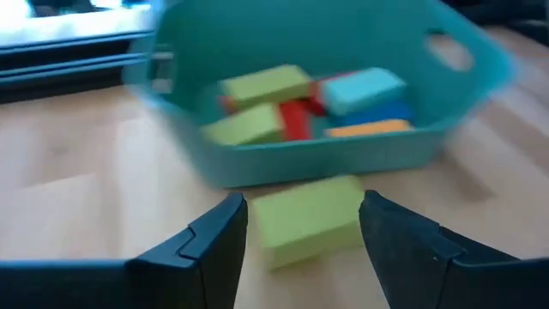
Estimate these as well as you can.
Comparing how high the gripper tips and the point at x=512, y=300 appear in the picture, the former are higher.
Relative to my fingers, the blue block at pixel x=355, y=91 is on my right.
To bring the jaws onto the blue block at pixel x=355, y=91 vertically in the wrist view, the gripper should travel 2.9 centimeters up.
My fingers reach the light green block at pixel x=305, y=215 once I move 0.5 centimeters right, 2.3 centimeters down and 3.0 centimeters forward.
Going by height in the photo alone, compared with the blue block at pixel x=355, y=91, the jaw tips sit lower.
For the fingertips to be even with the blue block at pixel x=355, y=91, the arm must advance 13.0 centimeters.
